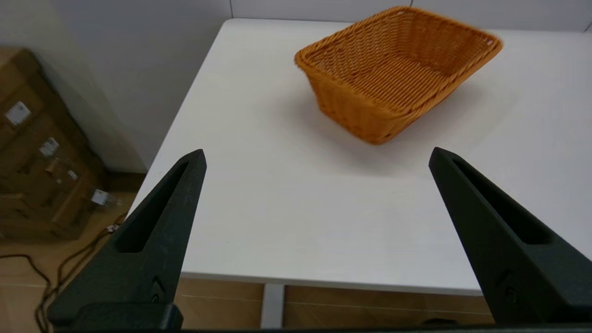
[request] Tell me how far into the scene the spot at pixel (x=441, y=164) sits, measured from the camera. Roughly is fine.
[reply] 12 centimetres
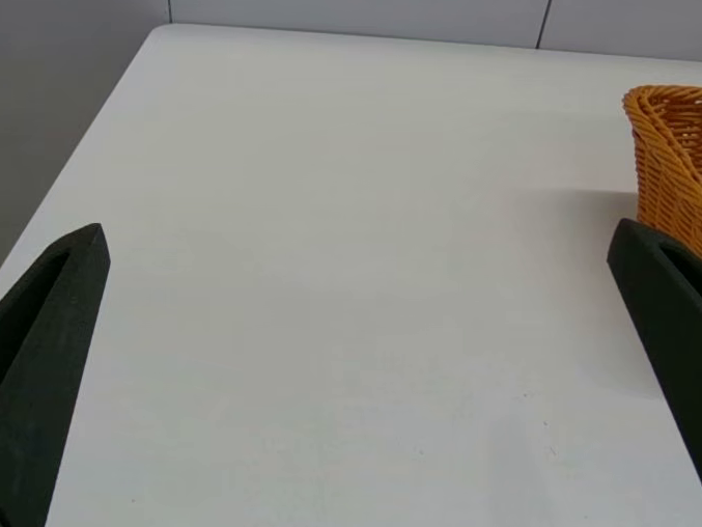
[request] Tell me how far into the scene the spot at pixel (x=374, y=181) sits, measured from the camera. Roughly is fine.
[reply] 52 centimetres
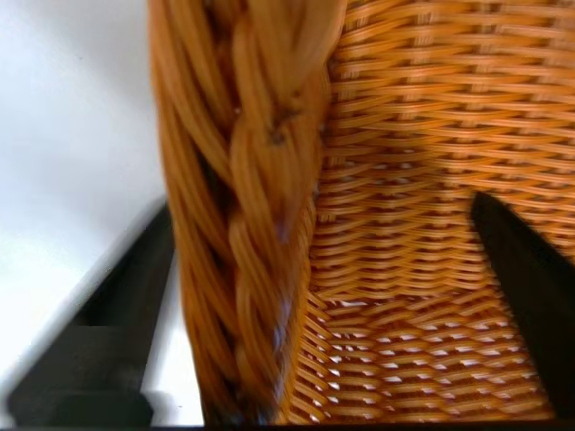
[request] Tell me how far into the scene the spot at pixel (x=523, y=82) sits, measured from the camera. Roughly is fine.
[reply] 13 centimetres
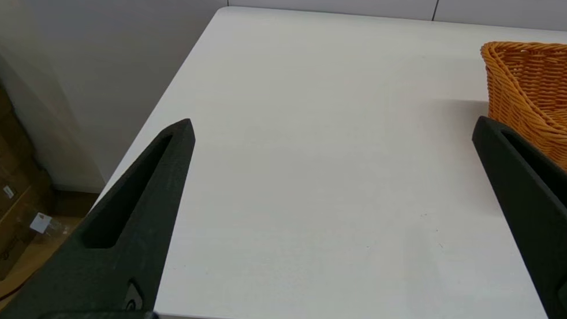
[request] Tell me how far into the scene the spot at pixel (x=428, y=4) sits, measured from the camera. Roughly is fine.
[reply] 67 centimetres
